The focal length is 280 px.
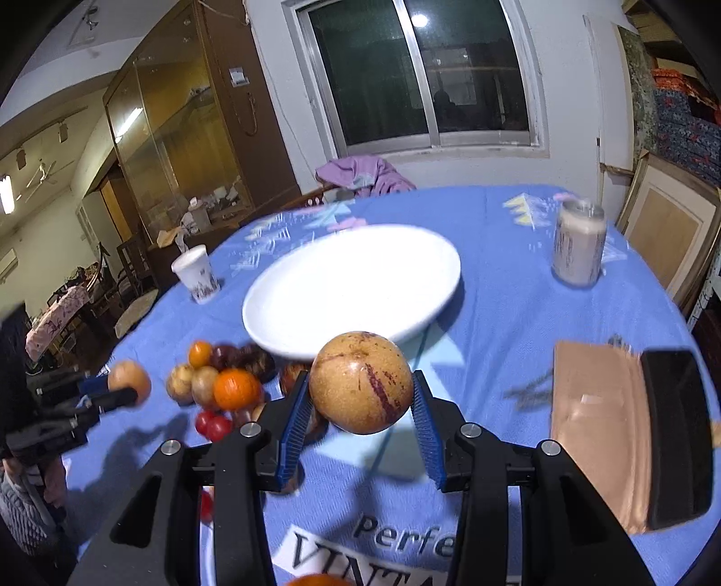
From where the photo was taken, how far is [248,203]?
4.041 ft

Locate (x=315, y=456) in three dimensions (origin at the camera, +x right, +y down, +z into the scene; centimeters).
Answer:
(-3.6, 11.4, 19.0)

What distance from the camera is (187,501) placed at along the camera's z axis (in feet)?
0.157

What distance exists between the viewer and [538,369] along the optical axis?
195 millimetres

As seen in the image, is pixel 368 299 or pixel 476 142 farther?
pixel 476 142

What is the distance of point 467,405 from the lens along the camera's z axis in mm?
192

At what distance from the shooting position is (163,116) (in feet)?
3.218

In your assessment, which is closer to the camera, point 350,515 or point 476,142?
point 350,515

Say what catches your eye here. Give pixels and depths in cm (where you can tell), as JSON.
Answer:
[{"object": "purple cloth", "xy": [365, 176], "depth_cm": 107.8}, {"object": "brown board", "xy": [595, 424]}, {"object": "dark window", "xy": [424, 77]}, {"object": "glass jar", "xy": [578, 246]}, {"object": "white plate", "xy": [352, 289], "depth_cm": 34.3}, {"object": "white paper cup", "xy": [197, 277], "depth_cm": 41.0}]

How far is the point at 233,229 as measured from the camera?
113.2 centimetres

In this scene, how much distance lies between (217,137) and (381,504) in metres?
1.479

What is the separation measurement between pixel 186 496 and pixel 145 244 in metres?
2.143

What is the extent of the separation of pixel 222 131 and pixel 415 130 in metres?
0.982

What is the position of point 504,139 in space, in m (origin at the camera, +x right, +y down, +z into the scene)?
(0.723, -0.857, 1.085)

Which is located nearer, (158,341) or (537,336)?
(537,336)

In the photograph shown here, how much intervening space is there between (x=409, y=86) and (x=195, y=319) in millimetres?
1448

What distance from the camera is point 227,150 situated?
41.49 inches

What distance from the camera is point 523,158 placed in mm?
1031
